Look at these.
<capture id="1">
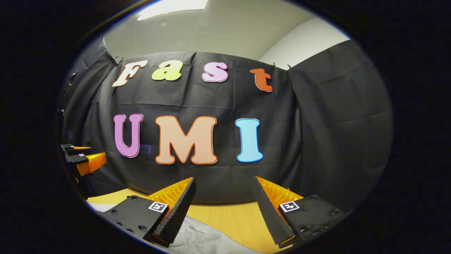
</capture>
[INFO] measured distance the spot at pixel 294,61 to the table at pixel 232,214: 1.972 m.
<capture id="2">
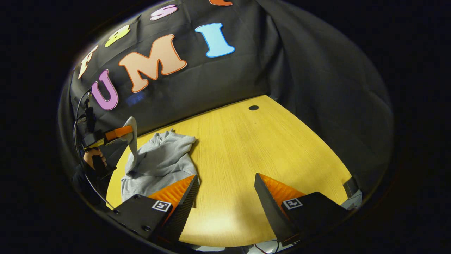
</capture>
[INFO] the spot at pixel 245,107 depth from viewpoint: 0.630 m.
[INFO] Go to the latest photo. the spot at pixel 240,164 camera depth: 0.332 m.
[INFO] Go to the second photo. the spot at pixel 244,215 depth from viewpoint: 0.194 m.
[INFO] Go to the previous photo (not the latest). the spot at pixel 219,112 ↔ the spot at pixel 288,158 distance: 0.599 m.
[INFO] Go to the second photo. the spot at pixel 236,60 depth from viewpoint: 0.530 m.
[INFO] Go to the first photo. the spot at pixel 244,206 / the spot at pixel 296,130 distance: 0.732 m.
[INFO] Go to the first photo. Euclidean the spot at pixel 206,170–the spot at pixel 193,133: 0.263 m.
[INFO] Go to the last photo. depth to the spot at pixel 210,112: 0.698 m.
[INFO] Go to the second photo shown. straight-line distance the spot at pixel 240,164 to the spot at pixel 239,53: 0.642 m.
